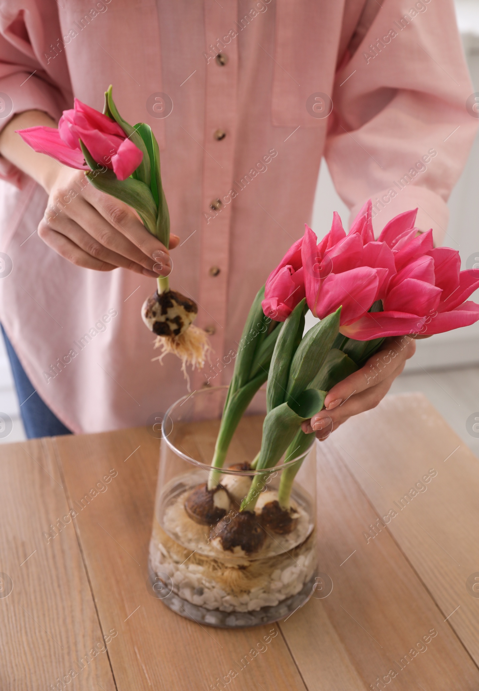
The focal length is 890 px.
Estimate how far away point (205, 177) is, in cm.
107.6
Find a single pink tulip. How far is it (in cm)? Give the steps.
Location: (91, 137)
Opposite edges: (18, 130), (142, 155)
Size in pixels = √((142 − 18)² + (155 − 130)²) = 126 px
True size ≈ 9.5 cm
Depth = focal length × true size / size in pixels = 890 × 9.5 / 126 = 67.1 cm
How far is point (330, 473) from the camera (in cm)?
102.0
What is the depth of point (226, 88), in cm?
103.3
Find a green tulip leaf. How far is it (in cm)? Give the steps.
Location: (284, 356)
Opposite edges: (269, 410), (304, 298)
Size in pixels = √((304 − 269)² + (410 − 298)²) = 117 px
True size ≈ 9.4 cm
Depth = focal length × true size / size in pixels = 890 × 9.4 / 117 = 71.5 cm
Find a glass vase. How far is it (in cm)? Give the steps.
Location: (205, 544)
Opposite edges: (205, 388), (248, 624)
Size in pixels = √((248 − 205)² + (624 − 388)²) = 240 px
True size ≈ 21.7 cm
Depth = focal length × true size / size in pixels = 890 × 21.7 / 240 = 80.5 cm
